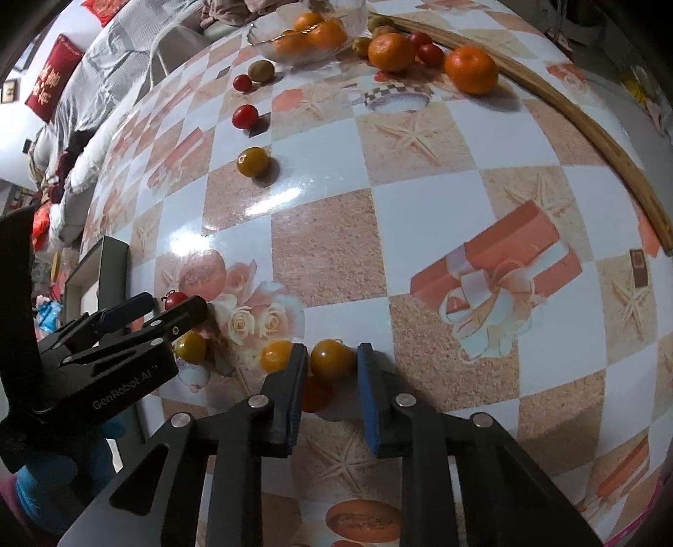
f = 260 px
depth of pixel (239, 395)
Answer in centimeters. Digits only. 15.0
Pixel (507, 301) or pixel (393, 141): which one is nearer the camera? pixel (507, 301)
Quick one: depth of pixel (352, 450) (centimeters)? Digits only. 12.2
distance from camera to pixel (146, 137) (centimeters)? Digits only. 27.2
What's the range from the camera to pixel (492, 107) (centimeters)? Digits only. 12.0
